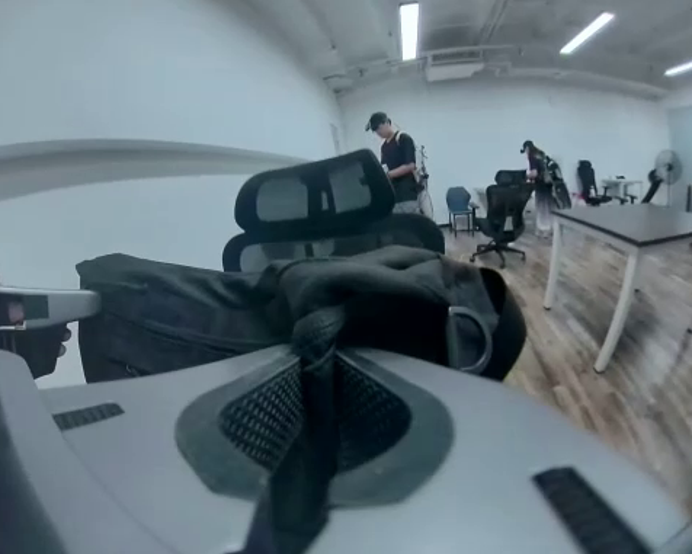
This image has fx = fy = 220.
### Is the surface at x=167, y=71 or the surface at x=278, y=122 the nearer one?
surface at x=167, y=71

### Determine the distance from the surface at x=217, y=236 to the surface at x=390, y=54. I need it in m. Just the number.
3.70

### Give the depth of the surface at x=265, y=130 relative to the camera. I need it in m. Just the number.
1.46

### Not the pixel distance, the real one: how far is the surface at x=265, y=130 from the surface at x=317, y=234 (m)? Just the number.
1.60

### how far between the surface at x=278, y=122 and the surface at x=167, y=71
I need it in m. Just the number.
1.13

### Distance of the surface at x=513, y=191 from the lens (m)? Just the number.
1.72

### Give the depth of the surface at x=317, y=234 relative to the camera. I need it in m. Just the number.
0.46

